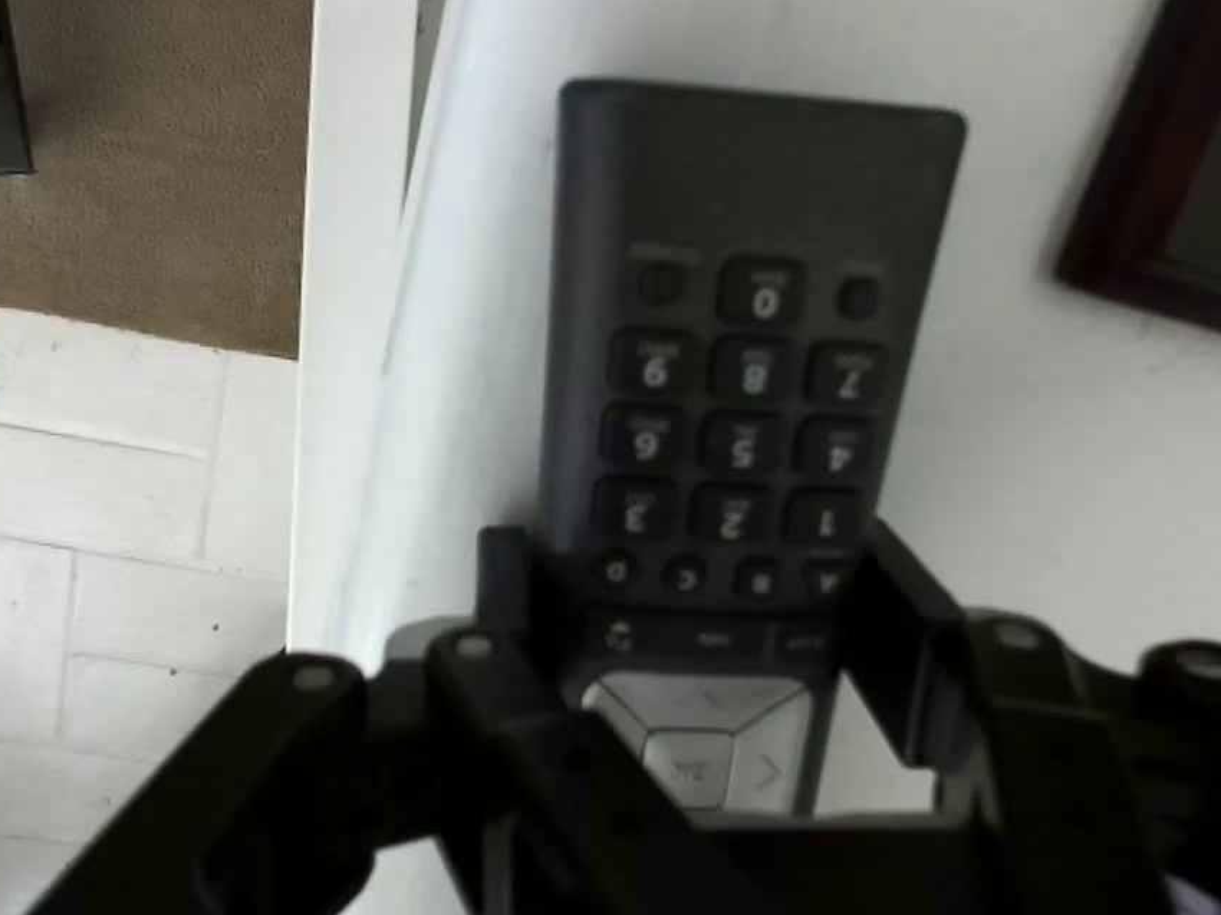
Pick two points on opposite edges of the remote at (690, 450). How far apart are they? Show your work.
True size ~ 4.5 cm
Edges: (543, 437), (882, 468)
Size in pixels = sqrt((882 - 543)**2 + (468 - 437)**2) = 340 px
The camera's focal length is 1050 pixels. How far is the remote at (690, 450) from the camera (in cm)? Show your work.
Distance from the camera = focal length * true size / size in pixels = 1050 * 4.5 / 340 = 13.9 cm
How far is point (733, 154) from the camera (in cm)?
12.7
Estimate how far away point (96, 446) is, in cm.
142.6
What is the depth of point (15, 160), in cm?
118.5
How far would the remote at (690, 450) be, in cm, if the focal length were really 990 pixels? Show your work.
Distance from the camera = focal length * true size / size in pixels = 990 * 4.5 / 340 = 13.1 cm
